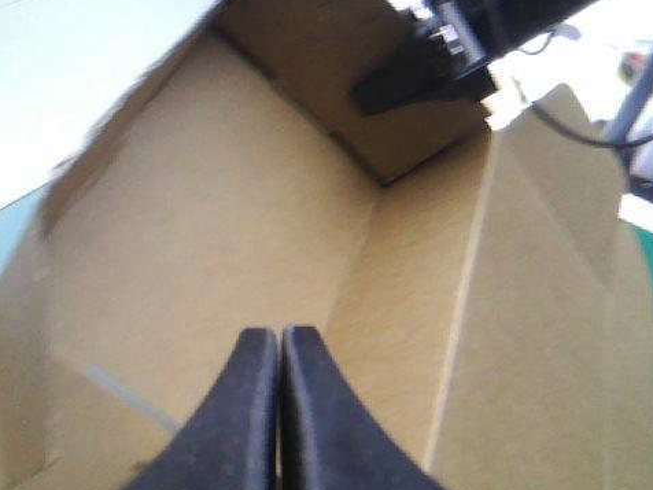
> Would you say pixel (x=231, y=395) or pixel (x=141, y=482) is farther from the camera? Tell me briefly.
Of pixel (x=231, y=395) and pixel (x=141, y=482), the more distant from the viewpoint is pixel (x=231, y=395).
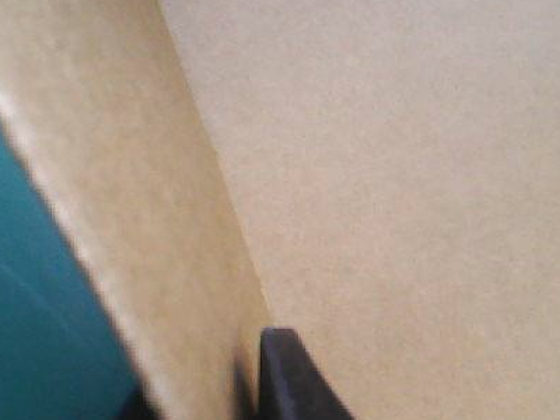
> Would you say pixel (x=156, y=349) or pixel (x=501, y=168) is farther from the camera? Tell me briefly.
Of pixel (x=156, y=349) and pixel (x=501, y=168), the more distant from the viewpoint is pixel (x=501, y=168).
